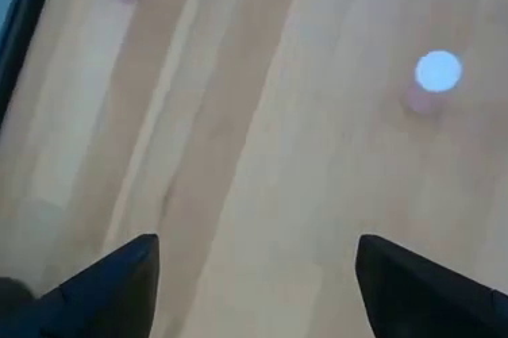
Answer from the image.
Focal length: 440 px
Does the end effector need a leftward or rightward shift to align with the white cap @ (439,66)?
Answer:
Right.
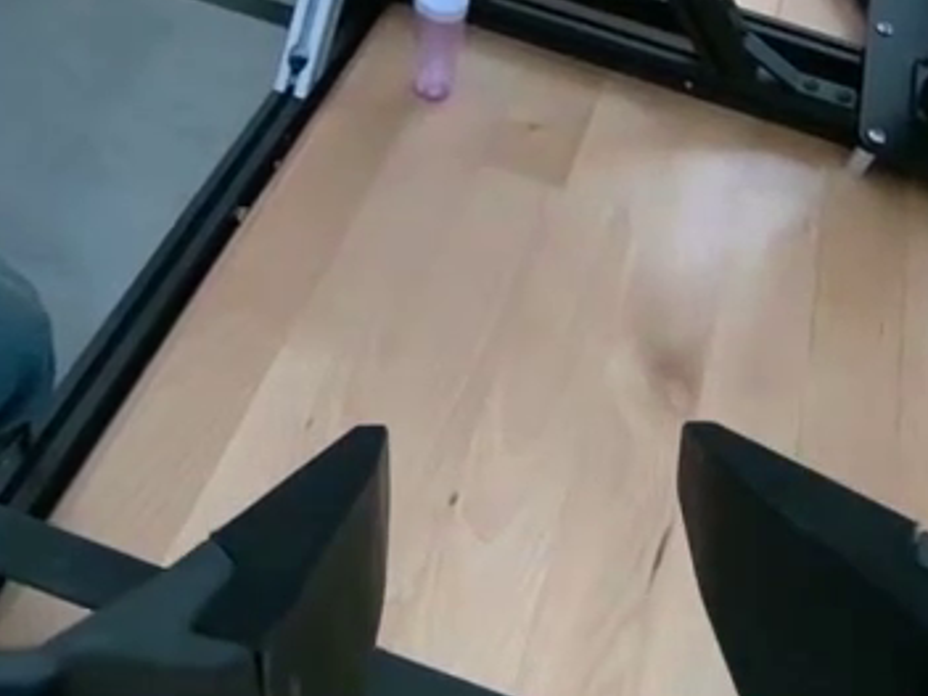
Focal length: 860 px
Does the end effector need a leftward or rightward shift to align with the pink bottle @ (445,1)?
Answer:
Left.
